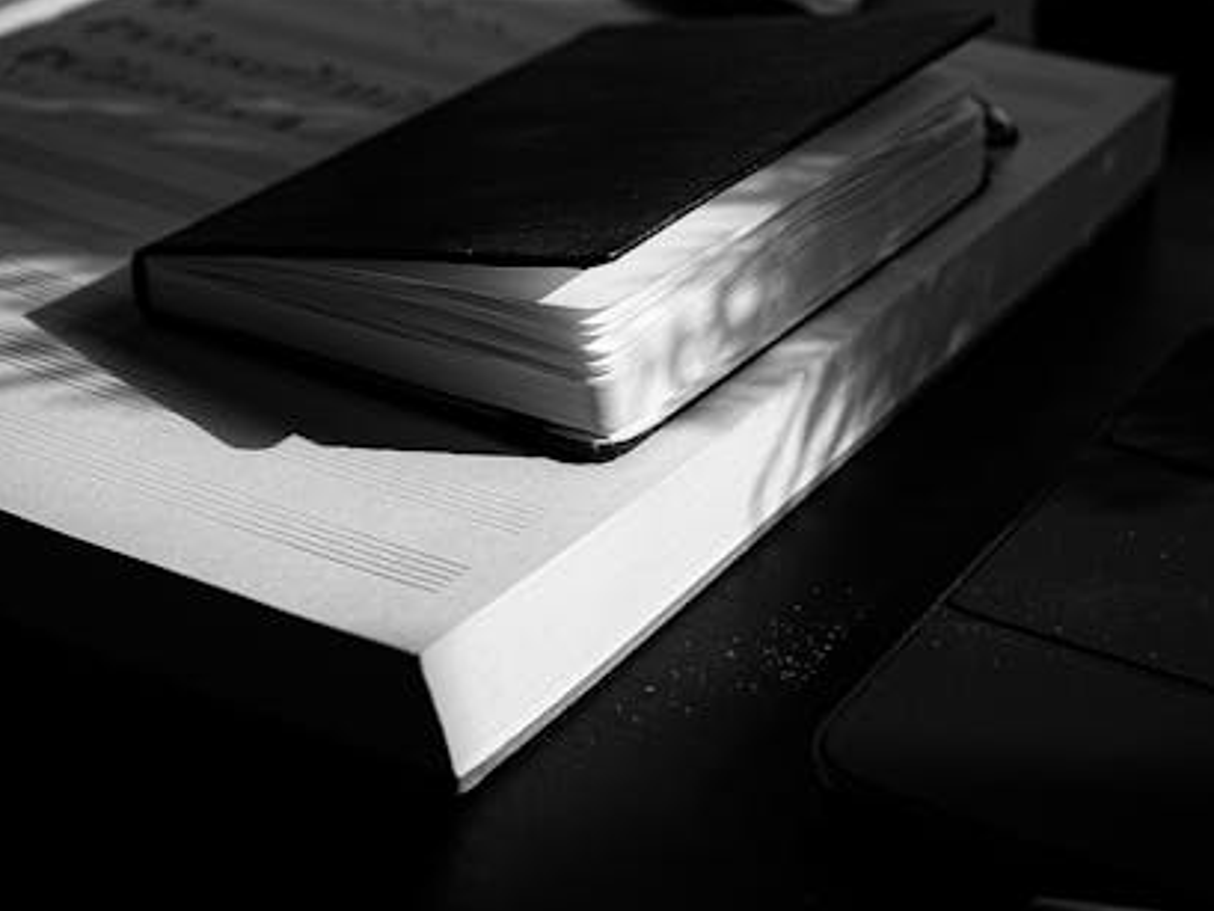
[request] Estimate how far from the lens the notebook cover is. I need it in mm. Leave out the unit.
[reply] 675
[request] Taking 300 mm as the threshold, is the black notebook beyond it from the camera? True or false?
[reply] True.
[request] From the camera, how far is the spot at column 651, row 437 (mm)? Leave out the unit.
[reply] 638
